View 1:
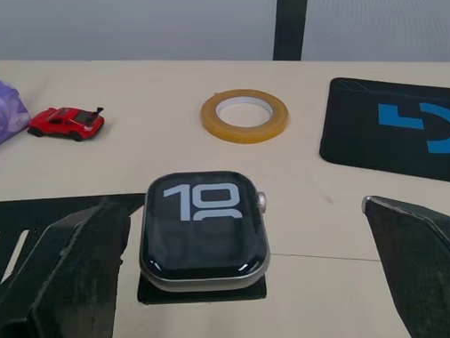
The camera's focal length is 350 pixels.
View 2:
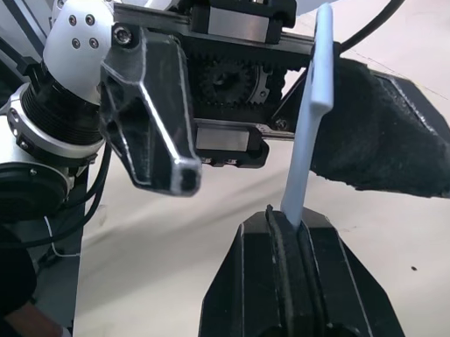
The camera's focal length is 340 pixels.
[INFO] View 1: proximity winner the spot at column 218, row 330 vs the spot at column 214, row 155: The spot at column 218, row 330
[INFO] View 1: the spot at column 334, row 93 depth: 49.8cm
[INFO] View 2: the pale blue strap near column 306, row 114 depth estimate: 7.1cm
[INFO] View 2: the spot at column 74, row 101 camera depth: 21.9cm
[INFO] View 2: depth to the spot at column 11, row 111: 23.0cm
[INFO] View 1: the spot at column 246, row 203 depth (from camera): 10.6cm
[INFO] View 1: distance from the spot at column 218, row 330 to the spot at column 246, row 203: 18.1cm
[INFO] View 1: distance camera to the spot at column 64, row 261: 6.1cm
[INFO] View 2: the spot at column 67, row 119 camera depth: 22.7cm
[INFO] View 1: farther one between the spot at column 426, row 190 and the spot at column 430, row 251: The spot at column 426, row 190
